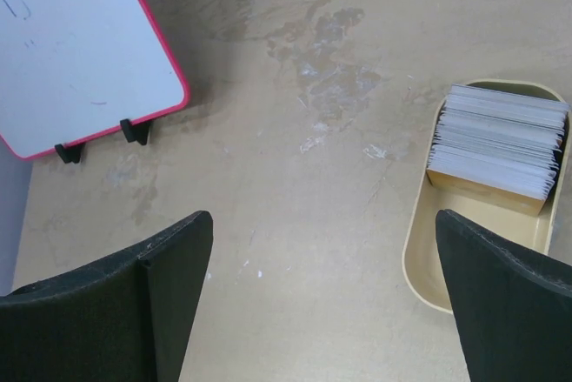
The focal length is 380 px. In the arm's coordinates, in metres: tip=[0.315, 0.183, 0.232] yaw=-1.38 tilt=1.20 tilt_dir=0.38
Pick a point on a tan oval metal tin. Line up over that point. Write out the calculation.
Tan oval metal tin: pixel (416, 259)
Spot straight below the gripper: (426, 251)
Gap right in the image ≈ -0.007 m
Gap up in the image ≈ -0.007 m
Image right, in the arm's axes = (cos(yaw), sin(yaw)) = (cos(-1.38), sin(-1.38)) = (0.190, -0.982)
Image up, in the arm's axes = (-sin(yaw), cos(yaw)) = (0.982, 0.190)
Move = gap right × image right + gap up × image up = -0.007 × (0.190, -0.982) + (-0.007) × (0.982, 0.190) = (-0.008, 0.006) m
New position = tip + move = (0.315, 0.183) + (-0.008, 0.006) = (0.307, 0.189) m
Length of the move = √((-0.008)² + 0.006²) = 0.010 m
Lined up already (within 0.02 m)? 0.010 < 0.02, so yes
